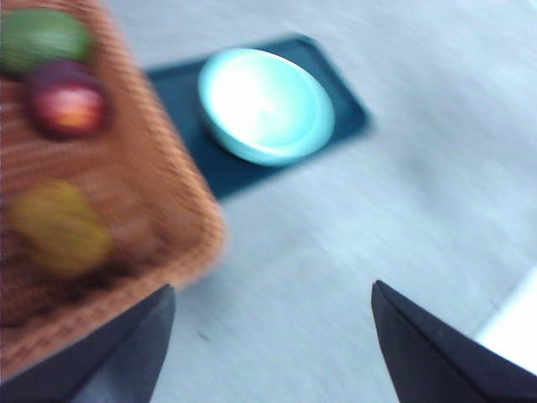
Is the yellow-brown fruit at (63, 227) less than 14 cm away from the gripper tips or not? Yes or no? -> No.
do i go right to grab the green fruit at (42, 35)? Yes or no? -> No.
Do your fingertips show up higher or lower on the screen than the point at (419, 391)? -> Higher.
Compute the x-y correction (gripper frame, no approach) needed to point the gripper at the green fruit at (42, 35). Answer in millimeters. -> 186 to the left, then 89 up
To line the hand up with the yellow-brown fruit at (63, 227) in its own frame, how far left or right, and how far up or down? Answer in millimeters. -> 140 to the left, then 34 down
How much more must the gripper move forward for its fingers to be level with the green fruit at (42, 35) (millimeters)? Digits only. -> 226
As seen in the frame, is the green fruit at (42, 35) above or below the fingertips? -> Above.
